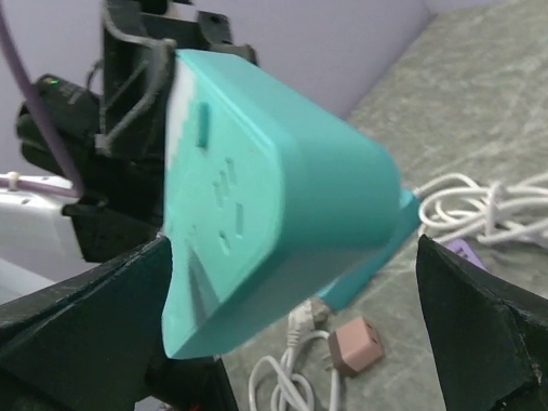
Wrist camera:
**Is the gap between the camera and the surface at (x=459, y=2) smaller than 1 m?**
yes

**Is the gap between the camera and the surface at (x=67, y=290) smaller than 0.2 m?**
yes

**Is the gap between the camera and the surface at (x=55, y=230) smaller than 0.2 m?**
no

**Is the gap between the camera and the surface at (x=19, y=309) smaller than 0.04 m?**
no

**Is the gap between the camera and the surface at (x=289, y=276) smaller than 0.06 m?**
no

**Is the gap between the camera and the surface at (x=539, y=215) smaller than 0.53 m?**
yes

